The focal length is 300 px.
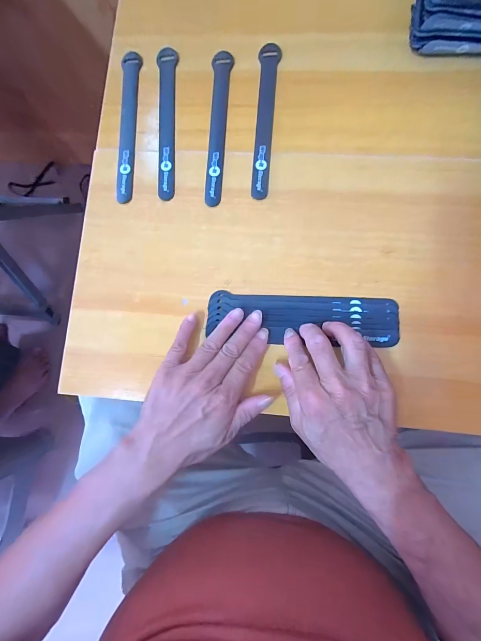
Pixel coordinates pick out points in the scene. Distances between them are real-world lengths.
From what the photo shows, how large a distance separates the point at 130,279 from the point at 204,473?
10.93 inches

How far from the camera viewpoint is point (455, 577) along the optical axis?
0.251 m

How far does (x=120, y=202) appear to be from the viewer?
1.181ft

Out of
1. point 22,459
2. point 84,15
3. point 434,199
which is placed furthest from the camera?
point 22,459

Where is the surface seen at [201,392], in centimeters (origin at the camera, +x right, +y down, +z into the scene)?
(-3.7, 6.9, 28.4)

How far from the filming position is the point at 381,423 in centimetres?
26.0

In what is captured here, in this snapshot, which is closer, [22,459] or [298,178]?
[298,178]

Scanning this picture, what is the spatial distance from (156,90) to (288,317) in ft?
1.089

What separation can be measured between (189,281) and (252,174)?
147 millimetres

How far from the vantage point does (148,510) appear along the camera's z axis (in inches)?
13.91

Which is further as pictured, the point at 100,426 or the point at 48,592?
the point at 100,426

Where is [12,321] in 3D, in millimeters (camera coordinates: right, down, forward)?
(-721, 4, 938)

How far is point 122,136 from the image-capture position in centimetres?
37.0

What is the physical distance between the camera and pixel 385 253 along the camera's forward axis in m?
0.327

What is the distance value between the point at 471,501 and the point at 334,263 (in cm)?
34.5

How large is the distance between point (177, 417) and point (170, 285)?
14.9 centimetres

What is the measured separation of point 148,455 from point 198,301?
16.3 centimetres

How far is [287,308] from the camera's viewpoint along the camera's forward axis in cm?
32.8

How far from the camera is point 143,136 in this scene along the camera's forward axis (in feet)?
1.209

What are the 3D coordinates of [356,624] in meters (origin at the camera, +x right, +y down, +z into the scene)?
(0.092, 0.241, 0.235)

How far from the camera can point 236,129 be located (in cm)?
36.0

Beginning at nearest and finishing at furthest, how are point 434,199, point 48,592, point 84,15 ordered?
point 48,592 < point 434,199 < point 84,15
